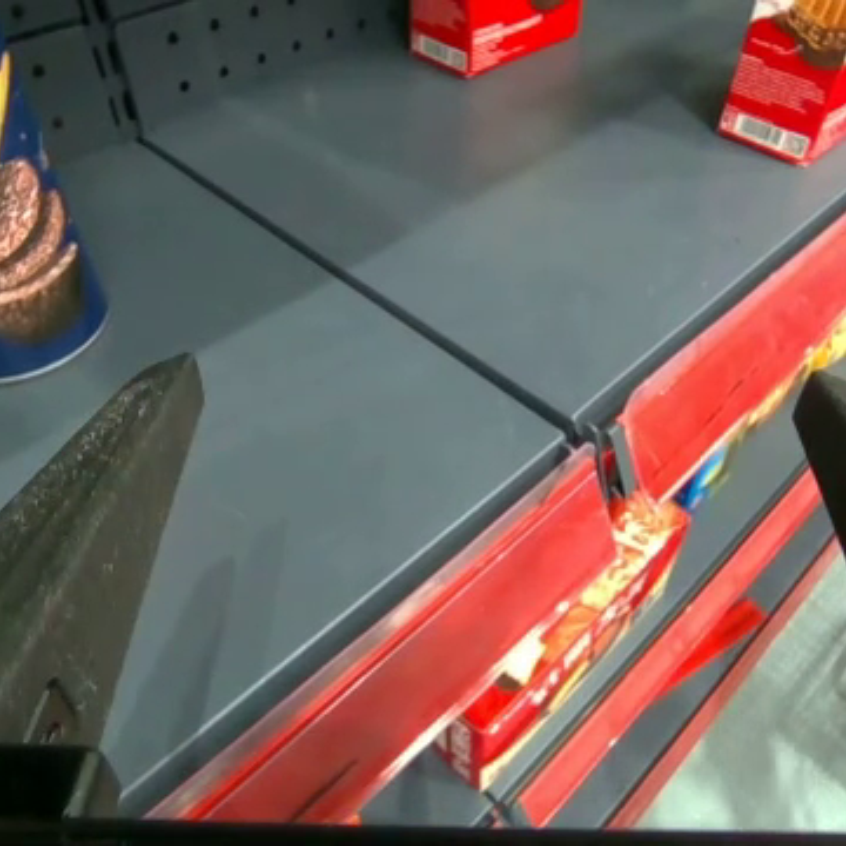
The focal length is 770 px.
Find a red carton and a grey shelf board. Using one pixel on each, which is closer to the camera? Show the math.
Red carton: pixel (466, 48), depth: about 43.7 cm
Grey shelf board: pixel (367, 454), depth: about 25.5 cm
Compare the depths: 25.5 < 43.7
Closer to the camera: grey shelf board
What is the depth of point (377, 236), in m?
0.336
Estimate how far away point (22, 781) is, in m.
0.066
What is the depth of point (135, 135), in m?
0.405
